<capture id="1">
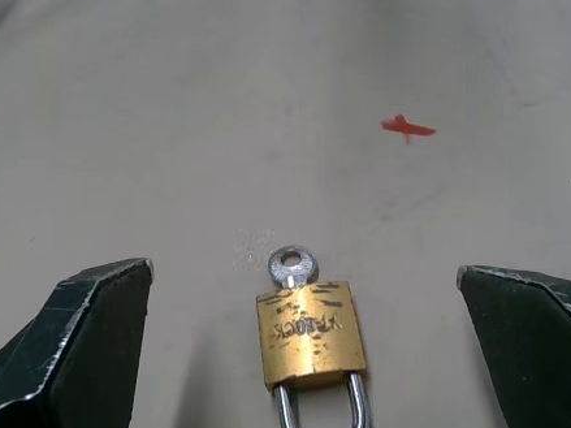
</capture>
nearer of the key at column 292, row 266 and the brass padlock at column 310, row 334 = the brass padlock
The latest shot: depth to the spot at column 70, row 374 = 0.061 metres
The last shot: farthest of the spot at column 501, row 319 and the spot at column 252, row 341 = the spot at column 252, row 341
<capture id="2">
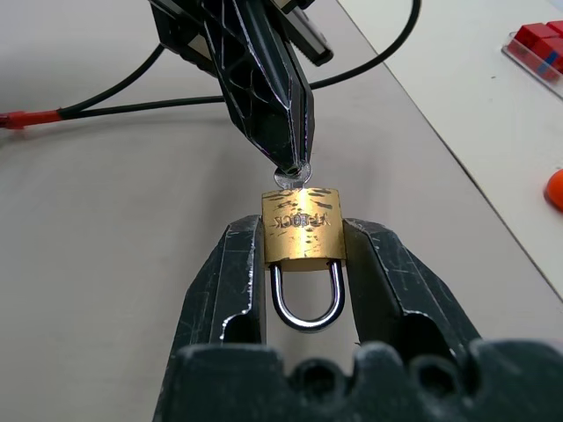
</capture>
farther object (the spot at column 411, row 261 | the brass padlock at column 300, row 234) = the brass padlock at column 300, row 234
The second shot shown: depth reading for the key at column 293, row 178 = 0.119 metres
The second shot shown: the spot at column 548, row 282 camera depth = 0.208 metres
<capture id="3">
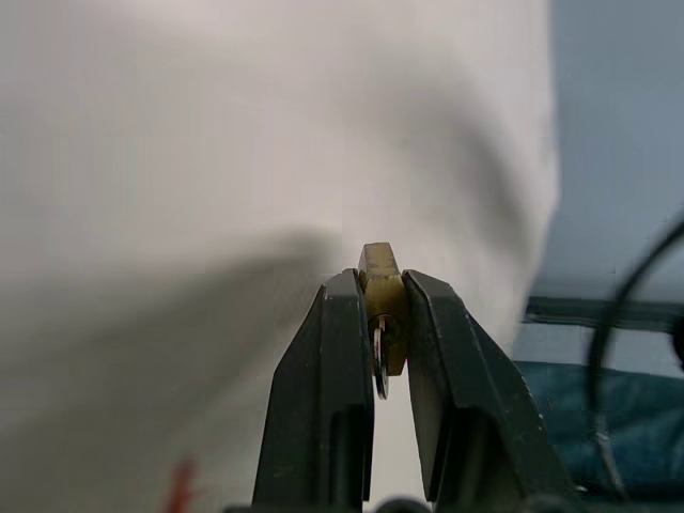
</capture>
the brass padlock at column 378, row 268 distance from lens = 0.098 metres
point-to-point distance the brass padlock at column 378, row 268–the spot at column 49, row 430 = 0.069 metres
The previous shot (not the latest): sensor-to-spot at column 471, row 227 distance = 0.225 metres
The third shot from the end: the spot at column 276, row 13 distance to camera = 0.198 metres
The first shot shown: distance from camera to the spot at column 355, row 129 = 0.161 metres
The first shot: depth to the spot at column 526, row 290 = 0.081 metres
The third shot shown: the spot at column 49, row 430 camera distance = 0.069 metres
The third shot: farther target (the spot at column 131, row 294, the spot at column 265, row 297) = the spot at column 265, row 297
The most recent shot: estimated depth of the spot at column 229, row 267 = 0.091 metres
